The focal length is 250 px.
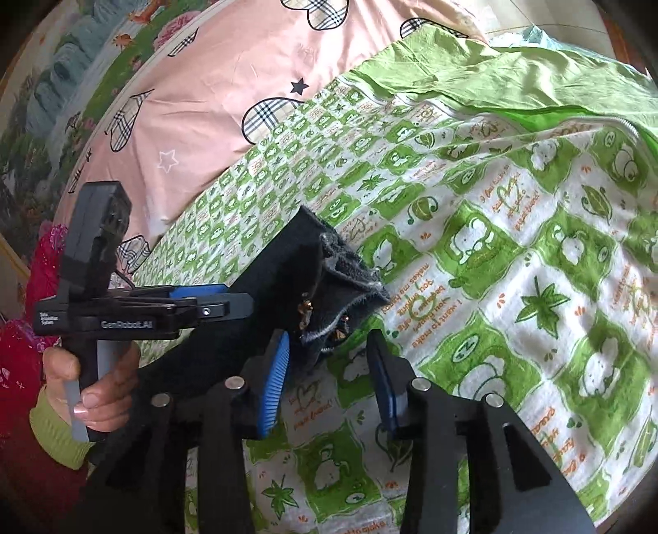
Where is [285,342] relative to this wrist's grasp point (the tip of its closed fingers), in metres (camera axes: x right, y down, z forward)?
(-0.020, -0.005, -0.020)

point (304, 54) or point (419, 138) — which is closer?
point (419, 138)

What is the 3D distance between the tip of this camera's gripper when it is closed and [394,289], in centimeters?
4.4

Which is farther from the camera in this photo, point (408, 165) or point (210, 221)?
point (210, 221)

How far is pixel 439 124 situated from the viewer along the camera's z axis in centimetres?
22.2

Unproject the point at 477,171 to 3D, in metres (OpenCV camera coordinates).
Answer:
(0.090, -0.060, 0.123)

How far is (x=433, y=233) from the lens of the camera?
132 mm

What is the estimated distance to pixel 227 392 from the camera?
7.0 cm

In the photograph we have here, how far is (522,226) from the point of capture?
9.8 centimetres

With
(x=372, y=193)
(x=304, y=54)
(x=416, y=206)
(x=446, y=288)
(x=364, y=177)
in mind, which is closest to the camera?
(x=446, y=288)

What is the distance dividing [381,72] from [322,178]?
33.0 centimetres

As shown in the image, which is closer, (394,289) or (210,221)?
(394,289)

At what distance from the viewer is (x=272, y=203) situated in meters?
0.366

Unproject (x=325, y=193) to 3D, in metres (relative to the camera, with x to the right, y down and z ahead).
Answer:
(-0.002, -0.087, 0.271)

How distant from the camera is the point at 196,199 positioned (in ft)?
1.726

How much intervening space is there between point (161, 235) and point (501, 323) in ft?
2.331

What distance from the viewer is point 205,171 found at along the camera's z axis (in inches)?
20.08

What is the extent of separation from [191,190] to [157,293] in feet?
1.461

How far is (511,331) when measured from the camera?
0.265 feet

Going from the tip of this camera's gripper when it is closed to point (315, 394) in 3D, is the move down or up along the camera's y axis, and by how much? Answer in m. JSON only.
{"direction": "down", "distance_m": 0.030}

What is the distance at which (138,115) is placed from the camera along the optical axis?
39.3 cm

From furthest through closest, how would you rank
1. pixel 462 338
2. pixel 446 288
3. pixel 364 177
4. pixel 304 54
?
pixel 304 54 → pixel 364 177 → pixel 446 288 → pixel 462 338

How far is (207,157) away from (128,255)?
0.391m

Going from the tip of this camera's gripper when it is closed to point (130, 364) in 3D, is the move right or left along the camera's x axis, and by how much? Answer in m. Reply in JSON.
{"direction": "left", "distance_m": 0.173}

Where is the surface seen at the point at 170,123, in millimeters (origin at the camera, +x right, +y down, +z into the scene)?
(-366, -347, 430)

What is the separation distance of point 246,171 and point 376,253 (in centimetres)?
42.0

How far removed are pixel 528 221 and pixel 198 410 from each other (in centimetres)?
16.3
